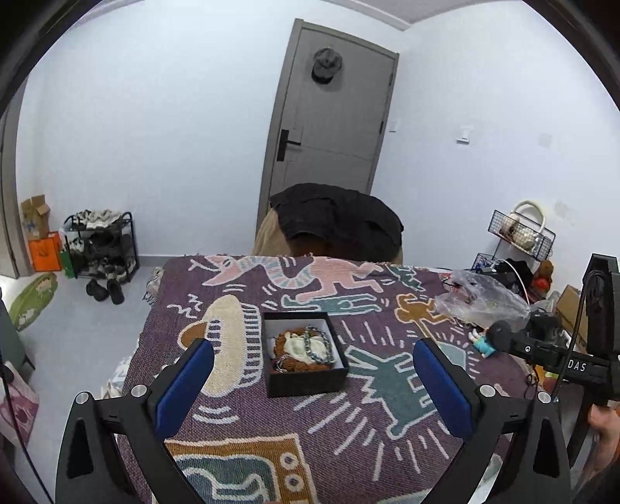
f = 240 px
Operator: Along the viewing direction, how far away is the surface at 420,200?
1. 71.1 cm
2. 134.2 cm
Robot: 2
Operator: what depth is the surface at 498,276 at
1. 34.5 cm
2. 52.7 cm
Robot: 2
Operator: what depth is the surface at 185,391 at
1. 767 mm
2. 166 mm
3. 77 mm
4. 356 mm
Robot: 3
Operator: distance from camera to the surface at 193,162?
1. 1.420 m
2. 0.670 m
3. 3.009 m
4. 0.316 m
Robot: 1
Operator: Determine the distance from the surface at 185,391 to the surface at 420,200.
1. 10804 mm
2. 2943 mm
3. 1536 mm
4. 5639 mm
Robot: 3
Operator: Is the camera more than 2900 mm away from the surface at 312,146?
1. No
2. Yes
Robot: 1
